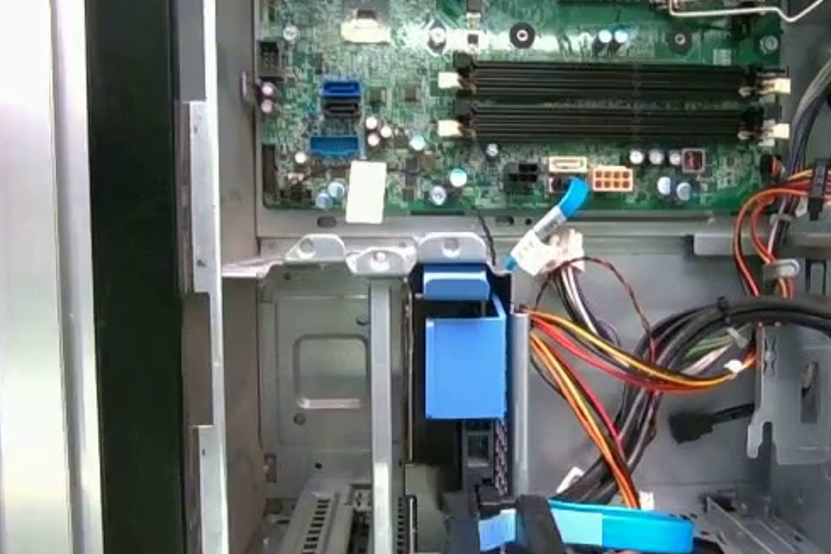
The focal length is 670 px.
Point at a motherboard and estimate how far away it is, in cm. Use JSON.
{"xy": [465, 26], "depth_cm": 30.7}
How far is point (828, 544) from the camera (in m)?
0.289
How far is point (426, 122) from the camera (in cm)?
30.7
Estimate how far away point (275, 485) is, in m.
0.323
